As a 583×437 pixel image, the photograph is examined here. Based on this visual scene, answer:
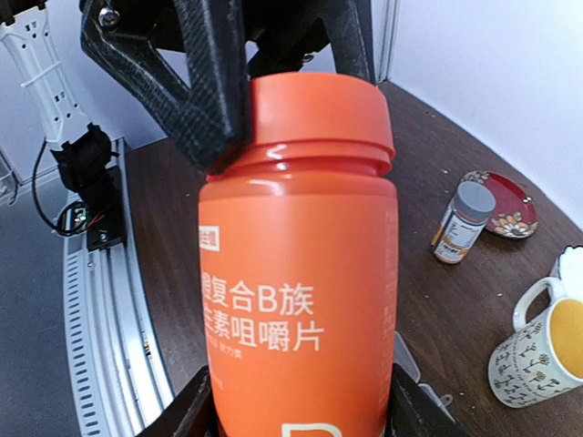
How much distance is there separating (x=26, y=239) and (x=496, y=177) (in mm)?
862

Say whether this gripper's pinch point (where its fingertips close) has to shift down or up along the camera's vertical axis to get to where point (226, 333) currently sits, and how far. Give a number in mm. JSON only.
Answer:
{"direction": "up", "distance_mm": 28}

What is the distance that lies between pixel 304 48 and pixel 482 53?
2.062 feet

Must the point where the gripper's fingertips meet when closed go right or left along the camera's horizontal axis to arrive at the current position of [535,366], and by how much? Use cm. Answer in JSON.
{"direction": "right", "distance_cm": 21.6}

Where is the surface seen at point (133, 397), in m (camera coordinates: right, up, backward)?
(-0.179, -0.200, -0.267)

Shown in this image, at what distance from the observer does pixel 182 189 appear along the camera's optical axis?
0.489 metres

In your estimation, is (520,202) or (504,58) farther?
(504,58)

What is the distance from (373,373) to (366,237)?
3.3 cm

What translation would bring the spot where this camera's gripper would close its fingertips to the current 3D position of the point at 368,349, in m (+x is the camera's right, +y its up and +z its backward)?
(0.015, 0.024, 0.027)

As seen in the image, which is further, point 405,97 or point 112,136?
point 405,97

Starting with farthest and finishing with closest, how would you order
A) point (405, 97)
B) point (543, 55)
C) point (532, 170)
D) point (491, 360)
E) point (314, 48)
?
point (405, 97)
point (532, 170)
point (543, 55)
point (491, 360)
point (314, 48)

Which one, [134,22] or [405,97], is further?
[405,97]

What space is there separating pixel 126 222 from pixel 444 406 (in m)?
0.503

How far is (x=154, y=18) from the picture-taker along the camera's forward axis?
0.078 meters

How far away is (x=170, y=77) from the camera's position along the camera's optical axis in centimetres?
6.6

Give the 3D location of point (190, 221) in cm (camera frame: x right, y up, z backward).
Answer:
(-15.6, -0.8, -44.1)

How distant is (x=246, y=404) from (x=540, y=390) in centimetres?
30.1

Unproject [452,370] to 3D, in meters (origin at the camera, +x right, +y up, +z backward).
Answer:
(0.176, -0.173, -0.288)

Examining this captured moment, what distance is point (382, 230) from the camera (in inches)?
2.70

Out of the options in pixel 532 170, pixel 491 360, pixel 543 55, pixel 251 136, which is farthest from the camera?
pixel 532 170

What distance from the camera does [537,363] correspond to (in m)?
0.195

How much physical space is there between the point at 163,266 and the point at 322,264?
1.250 ft

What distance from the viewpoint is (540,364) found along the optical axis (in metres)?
0.192

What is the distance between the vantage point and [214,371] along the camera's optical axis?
0.231 ft

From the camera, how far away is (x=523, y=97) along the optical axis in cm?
47.6

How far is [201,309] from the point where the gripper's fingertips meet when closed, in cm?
28.7

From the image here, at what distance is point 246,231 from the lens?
62mm
